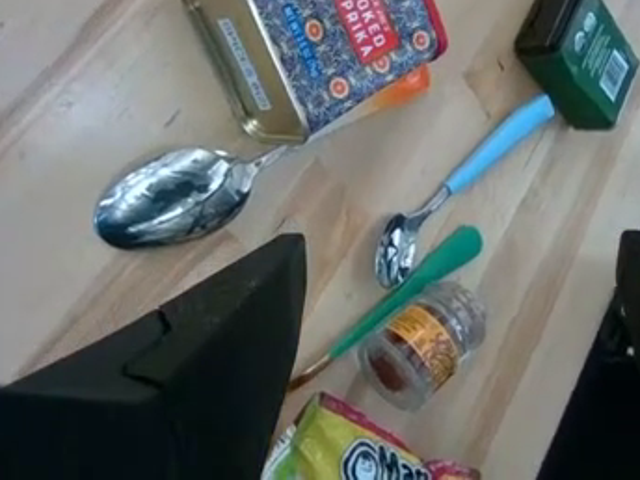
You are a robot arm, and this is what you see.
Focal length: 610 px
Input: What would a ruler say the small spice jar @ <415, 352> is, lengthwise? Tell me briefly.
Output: I'd say 63 mm.
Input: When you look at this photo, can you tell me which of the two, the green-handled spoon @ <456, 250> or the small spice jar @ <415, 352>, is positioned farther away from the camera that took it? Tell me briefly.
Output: I'd go with the green-handled spoon.
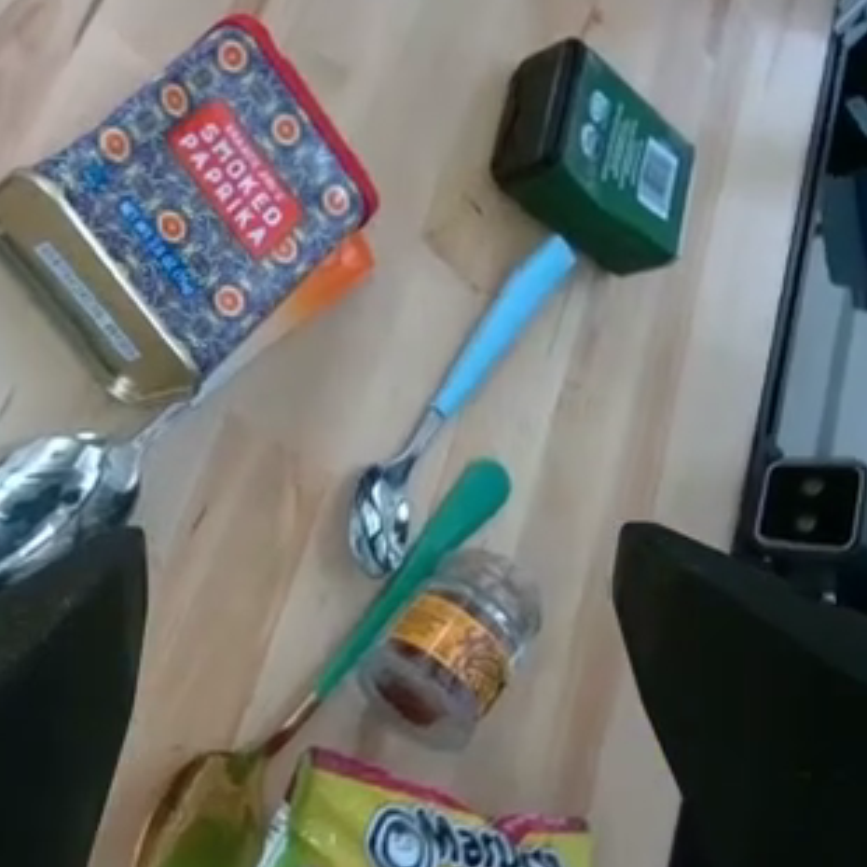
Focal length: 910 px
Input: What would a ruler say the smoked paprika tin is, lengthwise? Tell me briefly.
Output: I'd say 87 mm.
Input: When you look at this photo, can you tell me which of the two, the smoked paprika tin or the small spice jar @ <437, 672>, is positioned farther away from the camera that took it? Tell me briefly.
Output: I'd go with the small spice jar.
